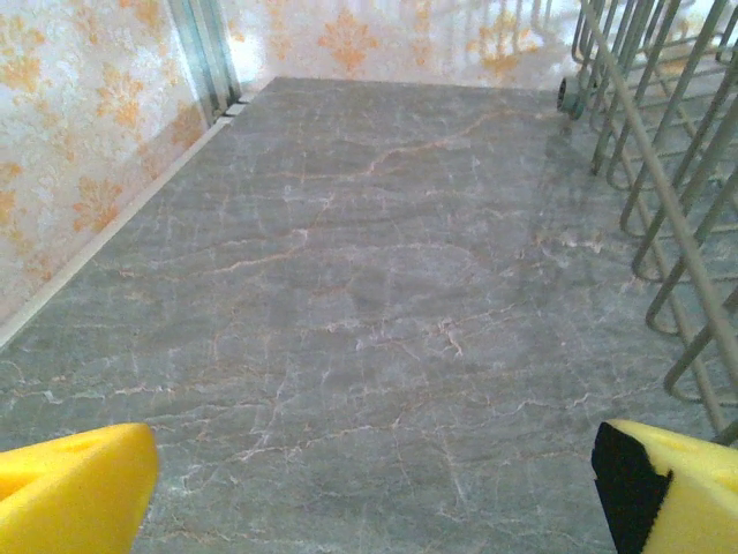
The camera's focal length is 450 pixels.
What distance is the surface at <664, 522> from the camera at? around 3 inches
The surface at <204, 22>: more than 8 inches from the lens or not? Yes or no? yes
Guess how far the surface at <517, 485> is from the lens. around 7 inches
What's the distance from my viewpoint to the surface at <219, 507>? around 7 inches
